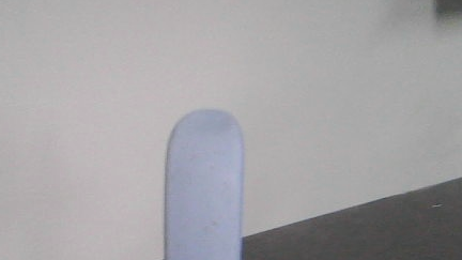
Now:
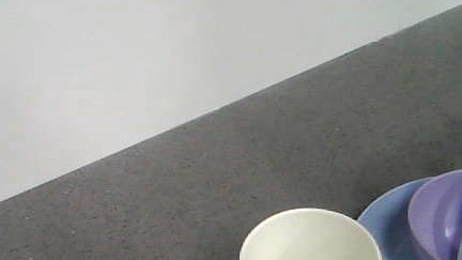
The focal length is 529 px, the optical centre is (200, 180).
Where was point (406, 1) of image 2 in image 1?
[435, 161]
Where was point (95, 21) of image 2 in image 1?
[132, 143]
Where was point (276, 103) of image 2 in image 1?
[295, 244]
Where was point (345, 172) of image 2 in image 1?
out of view
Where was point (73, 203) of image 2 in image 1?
out of view
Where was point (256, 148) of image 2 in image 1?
out of view
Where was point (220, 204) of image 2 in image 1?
out of view
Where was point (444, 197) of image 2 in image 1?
out of view
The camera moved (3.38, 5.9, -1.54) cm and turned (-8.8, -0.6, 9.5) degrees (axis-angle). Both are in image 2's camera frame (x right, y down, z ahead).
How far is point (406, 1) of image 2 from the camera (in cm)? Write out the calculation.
Same point in image 1: (435, 161)
Lens distortion: small
Corrected for the turn = (435, 161) rotated by (8.8, 0.6, -9.5) degrees = (434, 38)
Parallax in y = 38 − 1 = 37 px
Pixels from centre = 38 − 180 = -142 px
Depth = (focal length × move down − pixels from centre × move ahead) ÷ parallax = (529 × 5.9 − (-142) × (-1.54)) ÷ 37 = (3121.1 − 218.68) ÷ 37 = 2902.42 ÷ 37 = 78.4 cm
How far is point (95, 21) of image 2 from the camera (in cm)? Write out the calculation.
Same point in image 1: (132, 143)
Lens distortion: small
Corrected for the turn = (132, 143) rotated by (8.8, 0.6, -9.5) degrees = (124, 72)
Parallax in y = 72 − 21 = 51 px
Pixels from centre = 72 − 180 = -108 px
Depth = (focal length × move down − pixels from centre × move ahead) ÷ parallax = (529 × 5.9 − (-108) × (-1.54)) ÷ 51 = (3121.1 − 166.32) ÷ 51 = 2954.78 ÷ 51 = 57.9 cm
